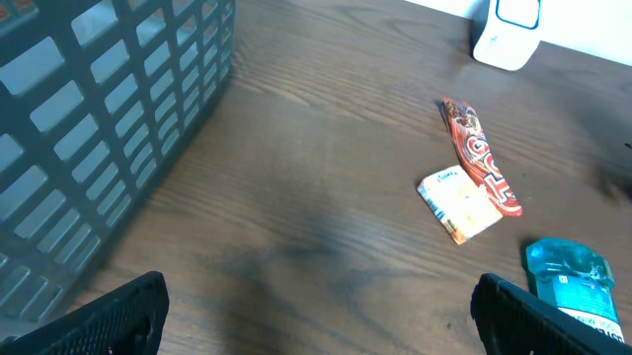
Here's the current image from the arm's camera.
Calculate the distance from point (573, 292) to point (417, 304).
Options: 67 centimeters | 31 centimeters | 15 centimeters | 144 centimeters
15 centimeters
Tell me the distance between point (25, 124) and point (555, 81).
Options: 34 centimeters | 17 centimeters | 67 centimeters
67 centimeters
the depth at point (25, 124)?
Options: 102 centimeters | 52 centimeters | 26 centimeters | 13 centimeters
13 centimeters
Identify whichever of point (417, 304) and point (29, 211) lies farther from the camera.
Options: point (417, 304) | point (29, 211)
point (417, 304)
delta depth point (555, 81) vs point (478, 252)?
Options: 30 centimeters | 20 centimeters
20 centimeters
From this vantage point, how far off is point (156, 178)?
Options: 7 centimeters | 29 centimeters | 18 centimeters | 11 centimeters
29 centimeters
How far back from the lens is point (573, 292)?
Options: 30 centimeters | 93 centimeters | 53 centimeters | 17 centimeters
30 centimeters
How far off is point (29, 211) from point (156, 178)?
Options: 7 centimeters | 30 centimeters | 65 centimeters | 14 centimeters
14 centimeters
